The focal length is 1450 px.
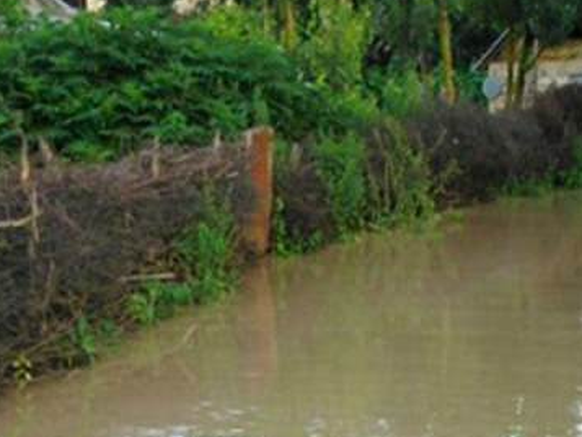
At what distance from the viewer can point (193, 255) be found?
13.0 meters

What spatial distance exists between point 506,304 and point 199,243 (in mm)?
2794

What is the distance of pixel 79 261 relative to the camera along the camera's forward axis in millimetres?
10651

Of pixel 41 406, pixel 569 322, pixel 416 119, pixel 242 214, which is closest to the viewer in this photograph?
pixel 41 406

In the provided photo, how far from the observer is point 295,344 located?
452 inches

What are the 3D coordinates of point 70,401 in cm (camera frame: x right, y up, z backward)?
(-148, -124, -983)

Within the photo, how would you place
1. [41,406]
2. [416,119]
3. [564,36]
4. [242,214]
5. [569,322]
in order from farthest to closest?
1. [564,36]
2. [416,119]
3. [242,214]
4. [569,322]
5. [41,406]

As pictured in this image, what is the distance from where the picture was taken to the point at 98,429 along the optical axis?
9169mm

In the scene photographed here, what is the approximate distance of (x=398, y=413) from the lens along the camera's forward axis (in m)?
9.32

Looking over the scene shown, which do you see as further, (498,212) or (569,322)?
(498,212)

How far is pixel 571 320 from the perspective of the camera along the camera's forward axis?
12060 millimetres

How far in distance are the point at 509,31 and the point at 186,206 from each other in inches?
503

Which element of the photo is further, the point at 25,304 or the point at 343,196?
the point at 343,196

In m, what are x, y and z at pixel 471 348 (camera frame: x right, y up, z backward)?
(1.40, -1.00, -11.14)

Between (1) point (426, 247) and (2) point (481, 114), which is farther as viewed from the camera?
(2) point (481, 114)

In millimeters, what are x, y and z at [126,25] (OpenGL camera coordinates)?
(-1858, 2186, -16638)

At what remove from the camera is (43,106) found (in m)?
16.5

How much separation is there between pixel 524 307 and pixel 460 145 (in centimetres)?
654

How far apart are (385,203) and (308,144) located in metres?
1.43

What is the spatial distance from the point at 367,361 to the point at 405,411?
1.55m

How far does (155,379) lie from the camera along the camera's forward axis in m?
10.5

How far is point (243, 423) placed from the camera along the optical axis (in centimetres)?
925

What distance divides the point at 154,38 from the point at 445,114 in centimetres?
439
